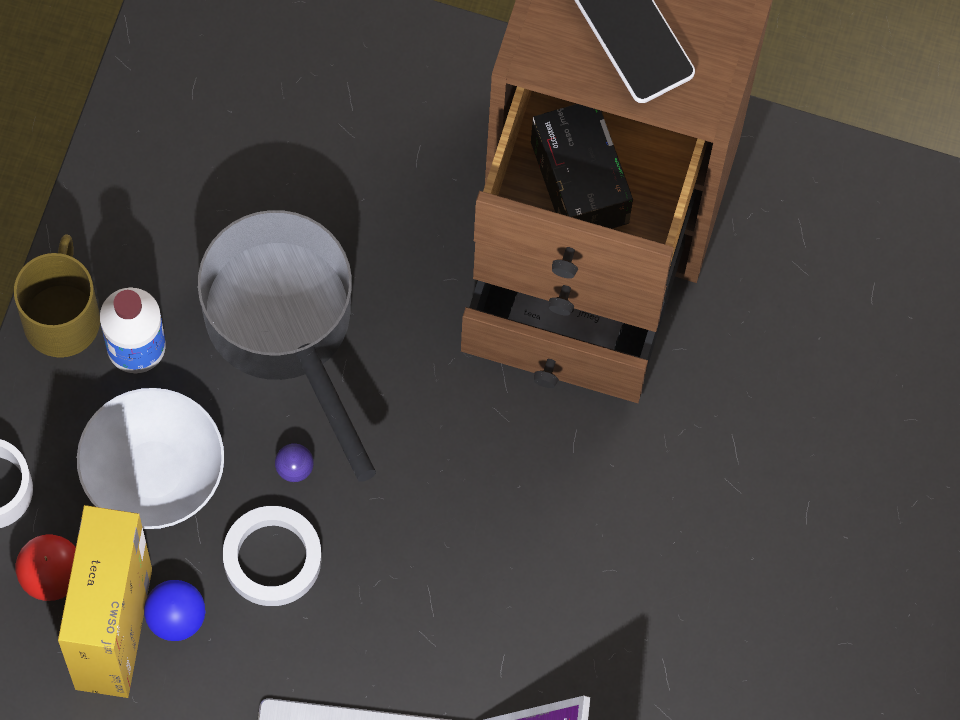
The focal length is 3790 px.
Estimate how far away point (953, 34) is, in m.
5.291
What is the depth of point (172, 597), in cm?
409.5
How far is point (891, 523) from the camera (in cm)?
420.8
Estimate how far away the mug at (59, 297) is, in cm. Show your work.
Physical size: about 8.8 cm
Opposite edges: (18, 310), (93, 287)
Size in the image = sqrt((93 - 18)^2 + (310 - 287)^2) = 78 px
Depth = focal length * physical size / size in the image = 3790 * 8.8 / 78 = 427.6 cm
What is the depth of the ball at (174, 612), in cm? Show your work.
Physical size: about 6.5 cm
Opposite edges: (174, 580), (174, 640)
Size in the image = 640 - 580 = 60 px
Depth = focal length * physical size / size in the image = 3790 * 6.5 / 60 = 410.6 cm
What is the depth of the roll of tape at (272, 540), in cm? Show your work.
Physical size: about 11.1 cm
Opposite edges: (272, 506), (272, 605)
Size in the image = 605 - 506 = 99 px
Depth = focal length * physical size / size in the image = 3790 * 11.1 / 99 = 424.9 cm
